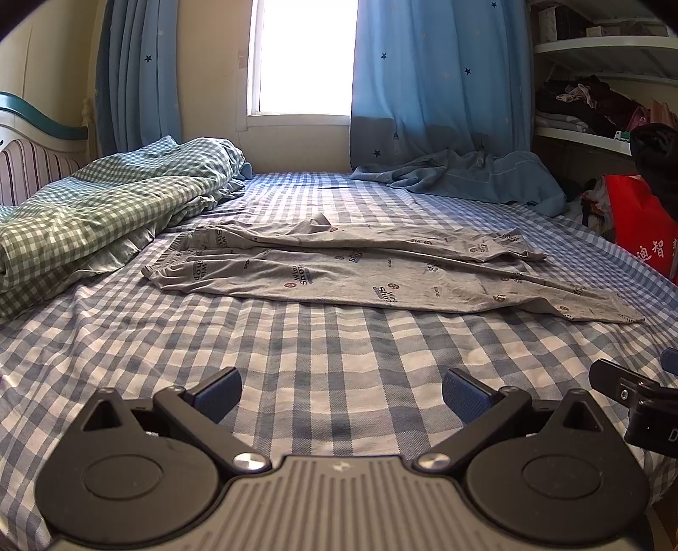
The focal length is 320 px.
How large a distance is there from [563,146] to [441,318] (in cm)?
172.0

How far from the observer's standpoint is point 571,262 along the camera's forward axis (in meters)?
0.591

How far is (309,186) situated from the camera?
1.092 m

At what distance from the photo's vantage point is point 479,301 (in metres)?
0.400

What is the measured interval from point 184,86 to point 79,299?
1.278m

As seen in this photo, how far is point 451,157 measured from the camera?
4.371 feet

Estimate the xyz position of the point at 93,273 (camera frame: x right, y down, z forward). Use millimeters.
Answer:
(-420, -35, 407)

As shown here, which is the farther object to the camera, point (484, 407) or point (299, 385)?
point (299, 385)

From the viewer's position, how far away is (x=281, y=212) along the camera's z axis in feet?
2.535

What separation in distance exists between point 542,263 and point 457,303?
321mm

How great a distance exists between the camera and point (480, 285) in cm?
45.2

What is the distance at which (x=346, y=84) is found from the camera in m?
1.252

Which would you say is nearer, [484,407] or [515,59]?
[484,407]

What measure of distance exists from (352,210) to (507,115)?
114.4cm

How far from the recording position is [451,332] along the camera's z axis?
0.349m

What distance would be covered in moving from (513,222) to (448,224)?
28.3cm

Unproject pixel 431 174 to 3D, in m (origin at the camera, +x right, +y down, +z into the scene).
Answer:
(0.349, -0.468, 1.134)

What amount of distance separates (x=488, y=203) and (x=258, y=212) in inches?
32.12

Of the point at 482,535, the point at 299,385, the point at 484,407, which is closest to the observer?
the point at 482,535

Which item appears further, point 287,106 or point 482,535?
point 287,106

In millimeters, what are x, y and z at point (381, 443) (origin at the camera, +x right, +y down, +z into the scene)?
(28, 110, 211)

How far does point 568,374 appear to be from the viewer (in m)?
0.272

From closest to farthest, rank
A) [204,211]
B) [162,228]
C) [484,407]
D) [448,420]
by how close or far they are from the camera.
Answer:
1. [484,407]
2. [448,420]
3. [162,228]
4. [204,211]
